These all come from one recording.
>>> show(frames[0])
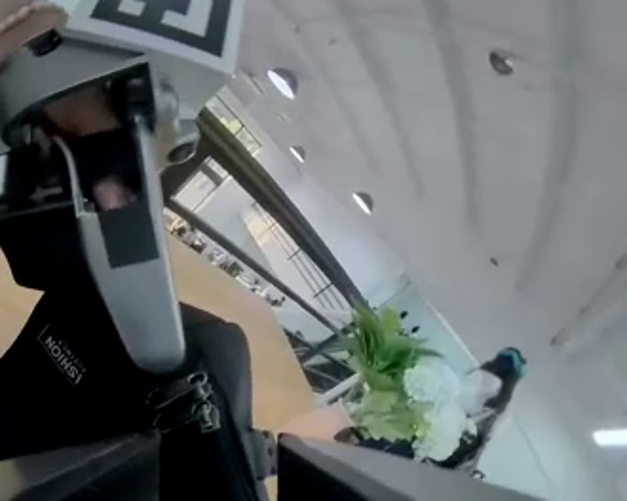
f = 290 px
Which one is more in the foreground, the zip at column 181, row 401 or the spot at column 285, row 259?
zip at column 181, row 401
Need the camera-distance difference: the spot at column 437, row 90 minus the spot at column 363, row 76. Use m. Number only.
-0.81
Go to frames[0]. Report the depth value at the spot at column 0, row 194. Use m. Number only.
0.08
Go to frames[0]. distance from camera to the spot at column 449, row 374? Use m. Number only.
0.36
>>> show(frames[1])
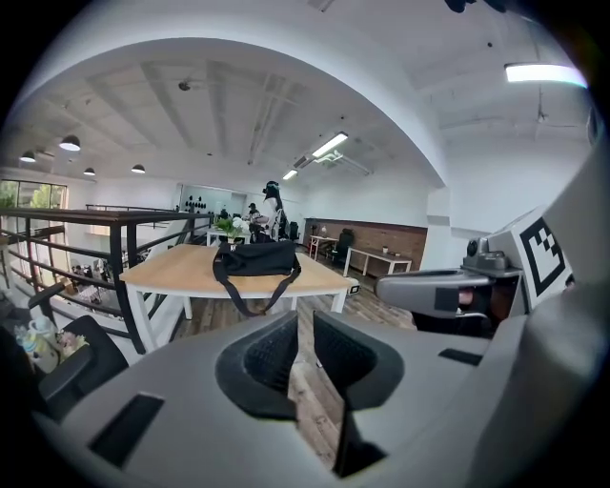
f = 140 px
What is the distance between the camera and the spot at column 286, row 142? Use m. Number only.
3.86
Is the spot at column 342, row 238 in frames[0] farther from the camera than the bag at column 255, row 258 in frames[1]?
yes
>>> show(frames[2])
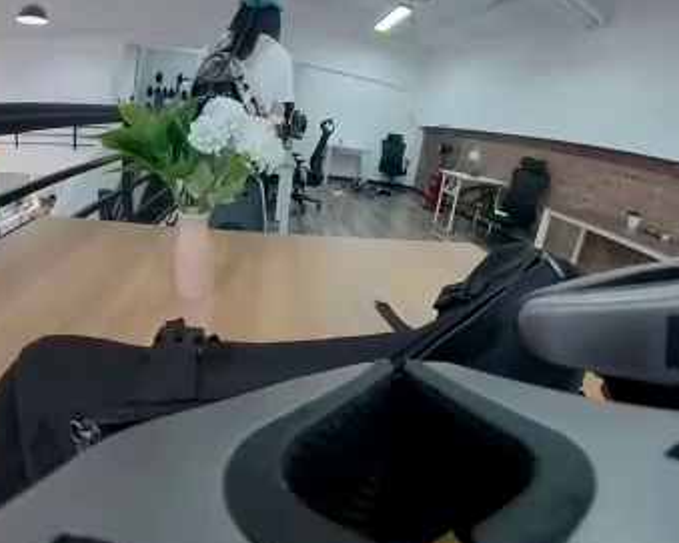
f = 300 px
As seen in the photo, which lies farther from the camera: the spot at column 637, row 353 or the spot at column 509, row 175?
spot at column 509, row 175
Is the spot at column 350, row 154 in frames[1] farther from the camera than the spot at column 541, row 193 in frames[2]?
yes
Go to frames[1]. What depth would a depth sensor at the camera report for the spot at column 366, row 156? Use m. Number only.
3.41
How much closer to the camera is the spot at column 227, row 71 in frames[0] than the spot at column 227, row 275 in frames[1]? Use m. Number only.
0.49
